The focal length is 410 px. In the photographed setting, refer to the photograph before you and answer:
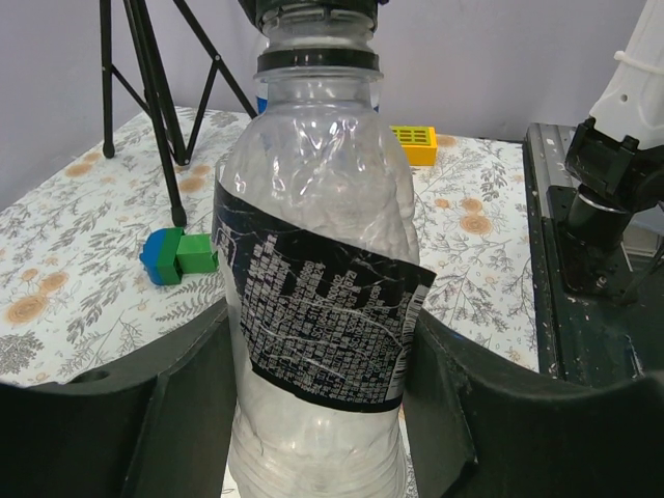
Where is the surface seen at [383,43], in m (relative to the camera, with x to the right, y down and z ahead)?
(0.099, -0.347, 0.670)

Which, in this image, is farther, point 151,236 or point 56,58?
point 56,58

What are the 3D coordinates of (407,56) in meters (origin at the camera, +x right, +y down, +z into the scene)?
(0.139, -0.327, 0.673)

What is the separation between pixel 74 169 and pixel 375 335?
707 mm

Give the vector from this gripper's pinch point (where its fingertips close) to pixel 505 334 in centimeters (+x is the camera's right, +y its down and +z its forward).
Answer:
(17.9, 6.2, 24.7)

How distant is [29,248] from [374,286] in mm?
569

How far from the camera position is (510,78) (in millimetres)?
657

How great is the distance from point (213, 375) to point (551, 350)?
0.381 meters

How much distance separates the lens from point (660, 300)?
0.420 metres

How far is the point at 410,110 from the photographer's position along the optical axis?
73.0 centimetres

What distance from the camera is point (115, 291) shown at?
1.485ft

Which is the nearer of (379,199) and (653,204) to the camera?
(379,199)

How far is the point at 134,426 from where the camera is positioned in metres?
0.061

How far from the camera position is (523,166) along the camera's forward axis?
61.5 centimetres

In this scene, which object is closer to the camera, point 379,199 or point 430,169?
point 379,199

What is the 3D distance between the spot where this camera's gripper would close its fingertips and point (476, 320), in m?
0.308

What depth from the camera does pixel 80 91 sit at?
68.6 centimetres

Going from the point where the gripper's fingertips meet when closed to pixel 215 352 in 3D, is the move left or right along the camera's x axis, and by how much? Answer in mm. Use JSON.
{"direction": "left", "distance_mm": 26}

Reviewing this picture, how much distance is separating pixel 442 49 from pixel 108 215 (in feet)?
1.869

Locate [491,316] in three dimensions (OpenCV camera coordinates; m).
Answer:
(0.170, 0.065, 0.411)

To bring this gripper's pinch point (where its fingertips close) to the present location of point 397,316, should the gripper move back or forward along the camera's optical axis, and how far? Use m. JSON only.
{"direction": "back", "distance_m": 0.051}

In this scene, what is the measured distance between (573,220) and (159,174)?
574 millimetres

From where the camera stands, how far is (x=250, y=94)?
80.0cm

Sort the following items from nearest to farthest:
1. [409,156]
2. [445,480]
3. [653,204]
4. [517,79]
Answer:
[445,480]
[653,204]
[409,156]
[517,79]

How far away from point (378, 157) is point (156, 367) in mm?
65

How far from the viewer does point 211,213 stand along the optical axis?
55.2 centimetres

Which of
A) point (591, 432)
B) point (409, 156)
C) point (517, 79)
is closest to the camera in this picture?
point (591, 432)
